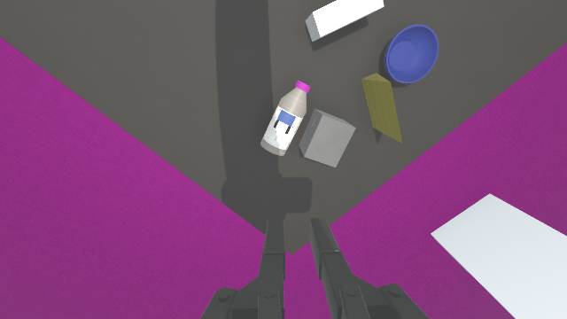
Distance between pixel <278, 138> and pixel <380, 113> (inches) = 8.4 in
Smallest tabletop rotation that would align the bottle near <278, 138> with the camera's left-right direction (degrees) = 64°
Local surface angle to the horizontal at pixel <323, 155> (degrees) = 0°
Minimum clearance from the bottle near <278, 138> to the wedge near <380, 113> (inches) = 4.6 in
